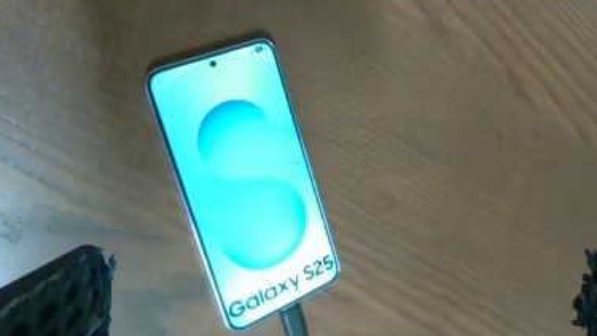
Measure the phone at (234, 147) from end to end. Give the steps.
True size ≈ 14.5 cm
Opposite edges: (206, 53), (282, 307)
Size in pixels = √((282 - 206)² + (307 - 53)²) = 265 px
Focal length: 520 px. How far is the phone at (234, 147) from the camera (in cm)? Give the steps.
Depth = focal length × true size / size in pixels = 520 × 14.5 / 265 = 28.5 cm
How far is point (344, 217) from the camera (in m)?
0.313
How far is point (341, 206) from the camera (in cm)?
31.2
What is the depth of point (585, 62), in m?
0.423
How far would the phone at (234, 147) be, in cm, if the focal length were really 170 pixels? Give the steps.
Depth = focal length × true size / size in pixels = 170 × 14.5 / 265 = 9.3 cm
